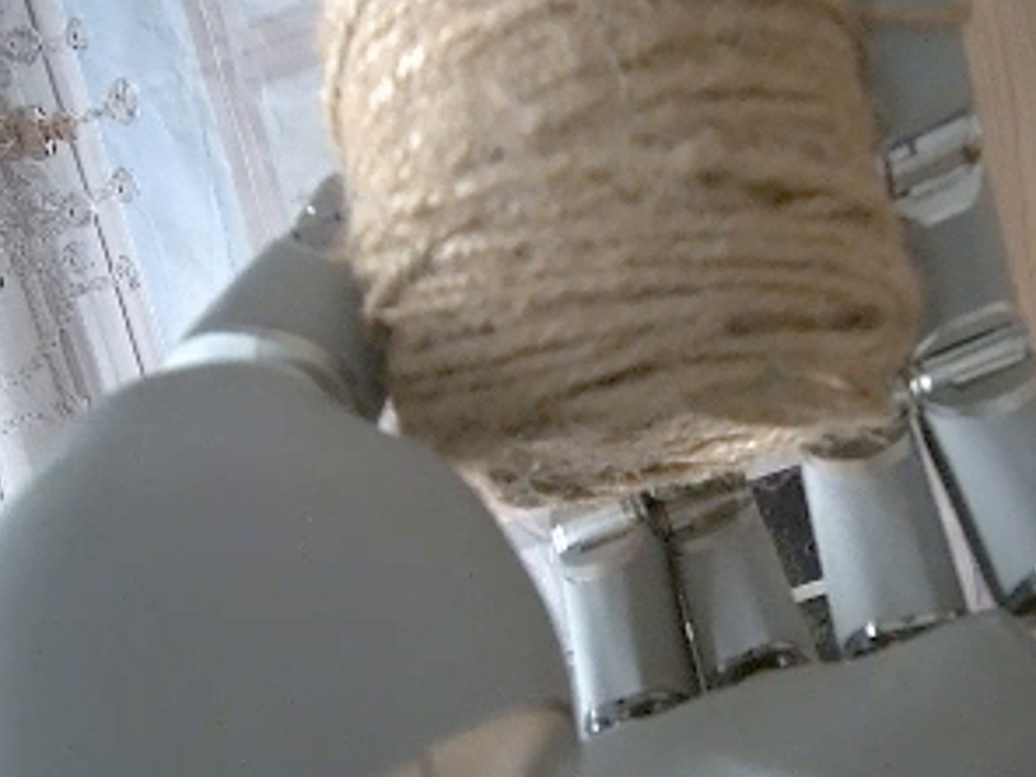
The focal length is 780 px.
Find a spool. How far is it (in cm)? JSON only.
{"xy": [631, 257], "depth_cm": 7.6}
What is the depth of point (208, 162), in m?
0.55
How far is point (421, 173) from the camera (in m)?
0.08
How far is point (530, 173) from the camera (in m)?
0.08
